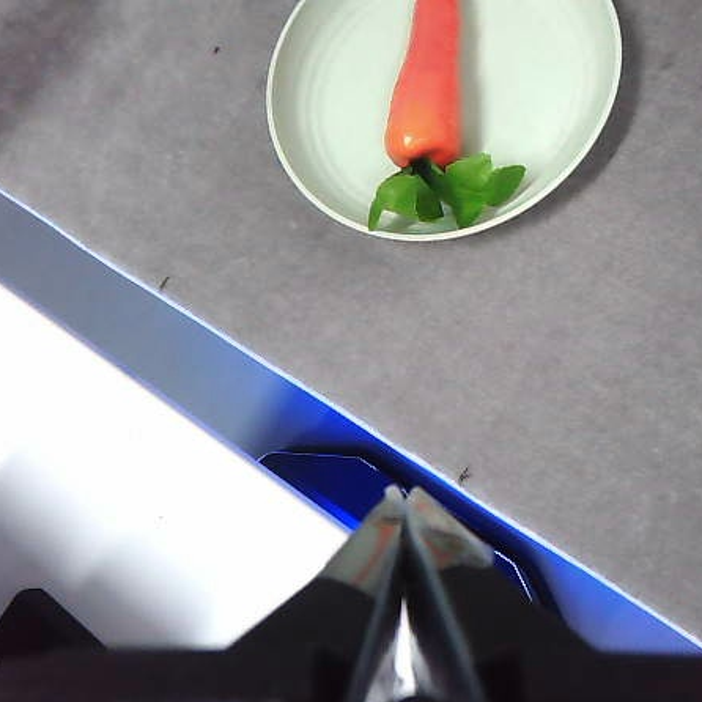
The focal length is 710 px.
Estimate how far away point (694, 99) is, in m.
0.38
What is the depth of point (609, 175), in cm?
38.5
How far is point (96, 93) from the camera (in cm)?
47.5
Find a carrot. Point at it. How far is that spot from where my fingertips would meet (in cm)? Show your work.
Where the fingertips would meet: at (405, 512), depth ≈ 13.4 cm
Carrot: at (422, 126), depth ≈ 37.0 cm
Ahead = object depth - fingertip depth = 37.0 - 13.4 = 23.6 cm
Right of the fingertips ≈ 0.9 cm
Down from the fingertips ≈ -15.6 cm
Total distance = sqrt(ahead^2 + right^2 + down^2) = sqrt(23.6^2 + 0.9^2 + (-15.6)^2) = 28.3 cm
